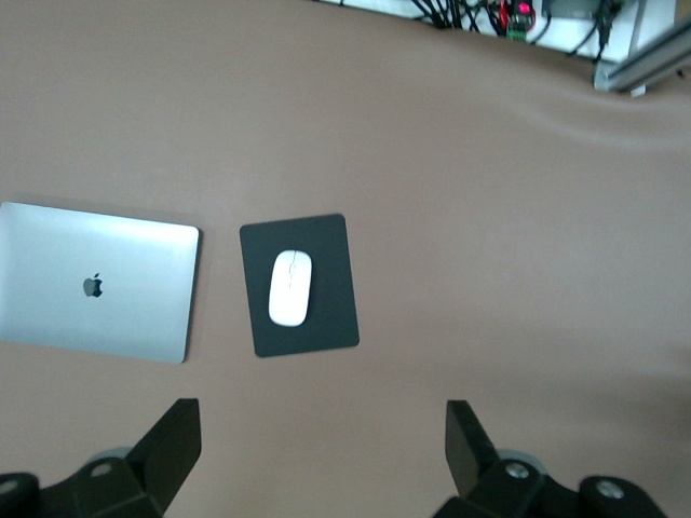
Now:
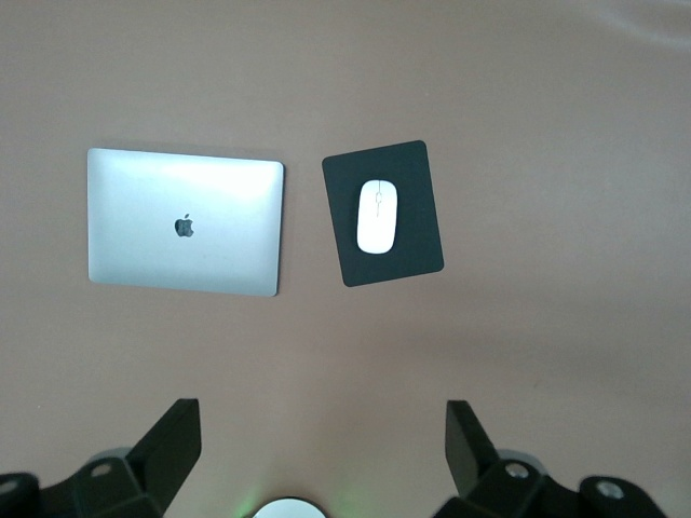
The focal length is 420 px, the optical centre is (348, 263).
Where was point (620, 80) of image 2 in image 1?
[537, 167]
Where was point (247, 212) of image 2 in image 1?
[159, 275]
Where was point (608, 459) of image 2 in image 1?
out of view
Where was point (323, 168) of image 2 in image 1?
[240, 236]
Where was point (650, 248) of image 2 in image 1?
[571, 334]
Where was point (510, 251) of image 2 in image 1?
[427, 330]
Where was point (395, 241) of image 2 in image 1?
[308, 313]
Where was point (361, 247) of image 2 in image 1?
[272, 318]
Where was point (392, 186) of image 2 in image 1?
[307, 257]
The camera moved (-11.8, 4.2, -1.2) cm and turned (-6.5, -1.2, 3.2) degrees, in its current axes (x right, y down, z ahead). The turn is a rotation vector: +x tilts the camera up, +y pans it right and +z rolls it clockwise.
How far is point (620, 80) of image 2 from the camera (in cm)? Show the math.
Same point in image 1: (537, 167)
Lens distortion: small
With the camera's turn undone = (537, 167) rotated by (6.5, 1.2, -3.2) degrees = (547, 103)
Shift in x = 547 − 620 = -73 px
Pixels from centre = 547 − 348 = 199 px
Depth = (focal length × move right − pixels from centre × move ahead) / shift = (420 × (-11.8) − 199 × (-1.2)) / (-73) = (-4956 − (-238.8)) / (-73) = -4717.2 / (-73) = 64.6 cm
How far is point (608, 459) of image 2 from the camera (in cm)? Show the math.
Same point in image 1: out of view, so can't triangulate
Estimated depth ≈ 71.9 cm
